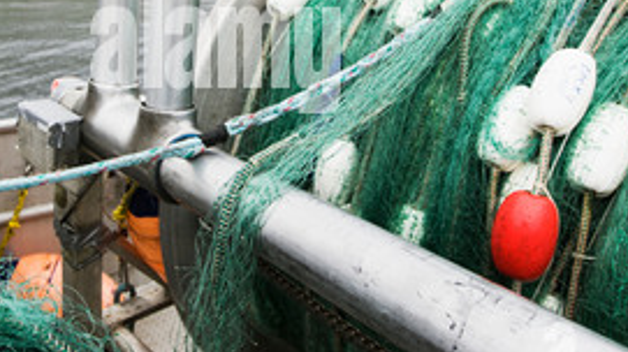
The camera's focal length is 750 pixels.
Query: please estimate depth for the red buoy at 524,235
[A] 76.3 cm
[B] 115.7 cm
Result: [B]
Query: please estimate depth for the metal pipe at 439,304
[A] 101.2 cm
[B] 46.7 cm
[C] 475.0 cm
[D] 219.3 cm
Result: [A]
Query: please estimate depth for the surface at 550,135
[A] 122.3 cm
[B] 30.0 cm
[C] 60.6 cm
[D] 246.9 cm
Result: [A]
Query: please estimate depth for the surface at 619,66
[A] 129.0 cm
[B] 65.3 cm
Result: [A]
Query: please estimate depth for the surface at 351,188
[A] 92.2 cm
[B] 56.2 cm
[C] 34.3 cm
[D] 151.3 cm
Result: [D]
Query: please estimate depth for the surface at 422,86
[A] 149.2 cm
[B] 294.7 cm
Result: [A]
